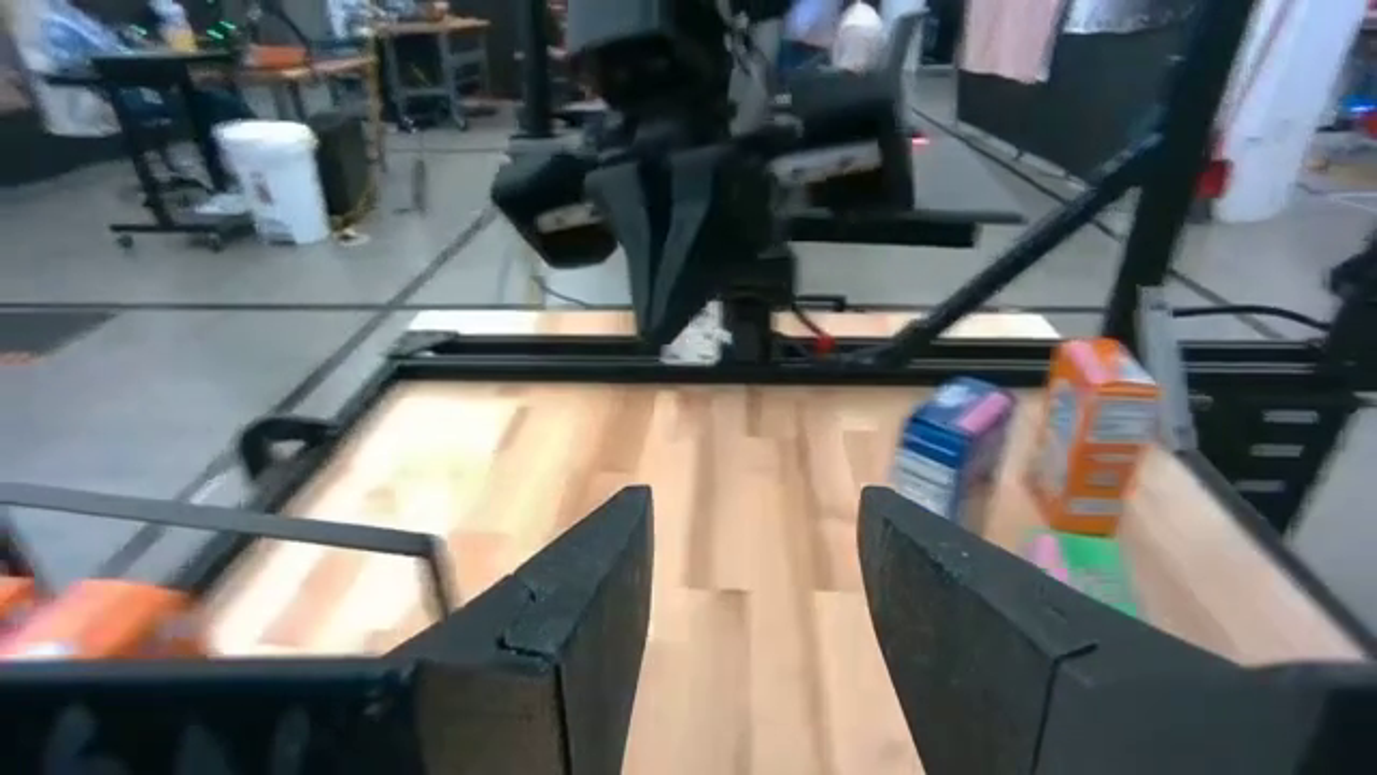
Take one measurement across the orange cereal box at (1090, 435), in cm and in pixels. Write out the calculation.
Physical size: about 7.1 cm
Endpoints: (1040, 424), (1143, 447)
Size in pixels = sqrt((1143 - 1040)^2 + (447 - 424)^2) = 106 px
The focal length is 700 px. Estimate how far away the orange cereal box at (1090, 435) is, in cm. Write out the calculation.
Distance = focal length * physical size / size in pixels = 700 * 7.1 / 106 = 46.9 cm
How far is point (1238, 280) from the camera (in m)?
3.251
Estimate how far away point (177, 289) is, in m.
3.276
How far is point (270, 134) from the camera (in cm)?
355.0
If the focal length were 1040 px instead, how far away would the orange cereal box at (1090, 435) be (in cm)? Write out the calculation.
Distance = focal length * physical size / size in pixels = 1040 * 7.1 / 106 = 69.7 cm
